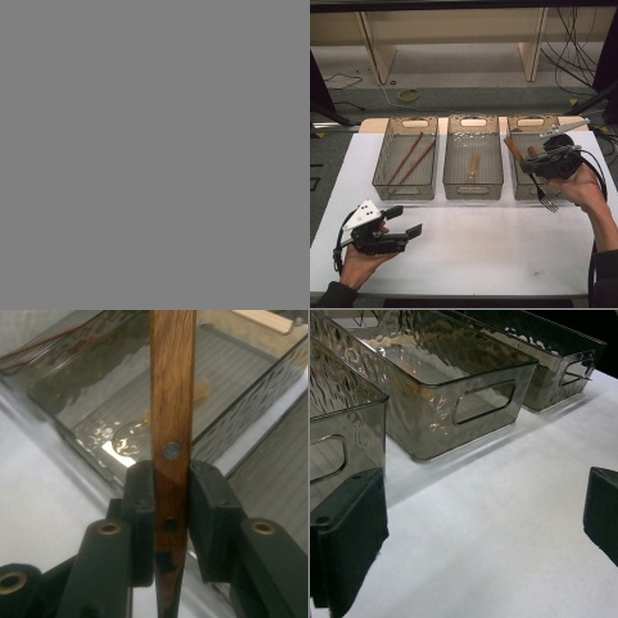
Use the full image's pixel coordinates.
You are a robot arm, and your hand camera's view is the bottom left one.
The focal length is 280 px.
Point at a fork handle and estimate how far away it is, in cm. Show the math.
Location: (172, 406)
Endpoints: (152, 430), (190, 430)
Size in pixels = 190 - 152 = 38 px
Real size: about 1.2 cm
Distance = focal length * real size / size in pixels = 280 * 1.2 / 38 = 8.8 cm
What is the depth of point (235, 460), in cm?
27.7
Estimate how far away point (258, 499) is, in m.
0.255
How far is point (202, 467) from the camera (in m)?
0.092
